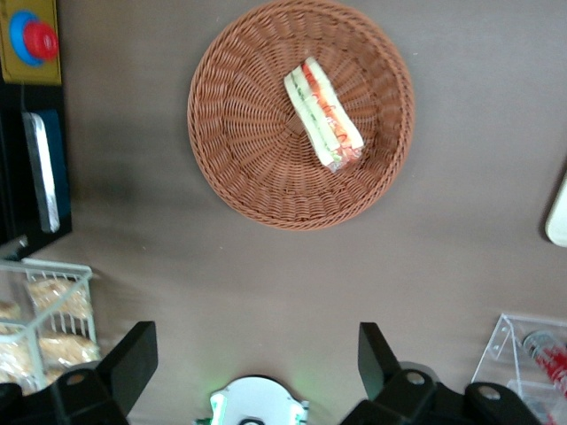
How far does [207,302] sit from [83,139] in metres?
0.34

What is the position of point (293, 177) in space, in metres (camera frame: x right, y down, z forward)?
(0.012, -0.060, 0.517)

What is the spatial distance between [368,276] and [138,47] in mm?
494

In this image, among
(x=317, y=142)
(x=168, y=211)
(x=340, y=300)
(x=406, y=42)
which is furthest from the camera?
(x=340, y=300)

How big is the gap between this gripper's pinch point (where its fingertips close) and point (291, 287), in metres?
0.44

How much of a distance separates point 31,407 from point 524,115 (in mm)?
586

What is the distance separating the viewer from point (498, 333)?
60.4 cm

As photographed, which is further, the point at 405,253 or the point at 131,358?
the point at 405,253

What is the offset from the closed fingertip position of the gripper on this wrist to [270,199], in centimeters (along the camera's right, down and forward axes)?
(-1.1, -7.9, 35.7)

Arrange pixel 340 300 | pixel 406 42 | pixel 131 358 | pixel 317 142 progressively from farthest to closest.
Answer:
pixel 340 300, pixel 406 42, pixel 317 142, pixel 131 358

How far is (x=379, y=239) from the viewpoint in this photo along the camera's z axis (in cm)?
55.7

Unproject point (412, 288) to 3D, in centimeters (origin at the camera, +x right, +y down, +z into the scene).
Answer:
(21.6, 12.2, 58.6)

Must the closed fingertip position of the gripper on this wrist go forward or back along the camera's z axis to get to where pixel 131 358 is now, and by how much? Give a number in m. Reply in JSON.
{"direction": "back", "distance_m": 0.039}

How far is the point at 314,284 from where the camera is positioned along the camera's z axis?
1.956ft

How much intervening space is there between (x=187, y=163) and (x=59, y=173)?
17.4 cm

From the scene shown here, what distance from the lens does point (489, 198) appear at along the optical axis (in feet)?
1.71

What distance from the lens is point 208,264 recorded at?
595 mm

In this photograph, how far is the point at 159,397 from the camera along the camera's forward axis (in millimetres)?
722

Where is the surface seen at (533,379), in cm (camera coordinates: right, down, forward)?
(45.3, 29.7, 62.5)

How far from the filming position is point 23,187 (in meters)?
0.44

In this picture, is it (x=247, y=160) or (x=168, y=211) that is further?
(x=168, y=211)

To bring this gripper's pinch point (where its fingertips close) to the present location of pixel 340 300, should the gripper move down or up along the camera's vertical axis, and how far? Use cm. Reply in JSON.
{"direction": "down", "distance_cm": 9.5}

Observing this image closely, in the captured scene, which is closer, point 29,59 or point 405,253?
point 29,59

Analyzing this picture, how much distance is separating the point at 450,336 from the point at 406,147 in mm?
379

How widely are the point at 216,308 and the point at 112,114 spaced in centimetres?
36.6

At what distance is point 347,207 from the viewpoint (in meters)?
0.49

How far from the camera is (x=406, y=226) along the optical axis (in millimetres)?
545
